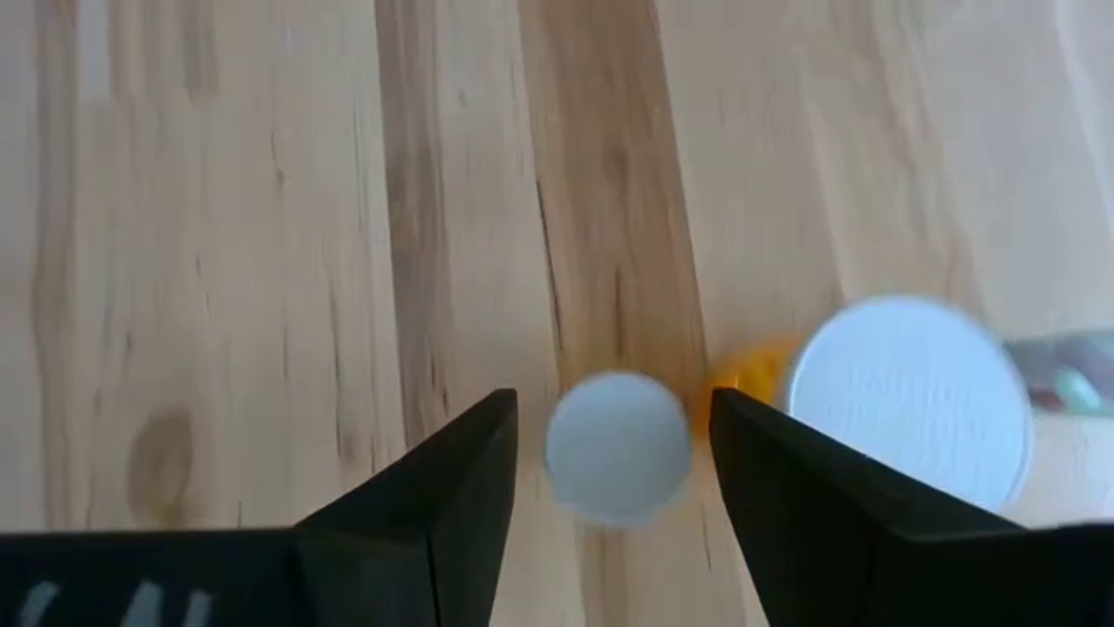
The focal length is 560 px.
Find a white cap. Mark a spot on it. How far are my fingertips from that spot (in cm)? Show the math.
Where the fingertips would meet: at (623, 408), depth ≈ 10.9 cm
White cap: at (907, 385), depth ≈ 10.0 cm
Forward = object depth − fingertip depth = 10.0 − 10.9 = -0.9 cm
Right of the fingertips ≈ 5.0 cm
Down from the fingertips ≈ -0.5 cm
Straight-line distance = √(forward² + right² + down²) = √((-0.9)² + 5.0² + (-0.5)²) = 5.1 cm
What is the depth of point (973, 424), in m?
0.100
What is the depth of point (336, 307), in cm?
15.8
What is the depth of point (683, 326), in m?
0.163
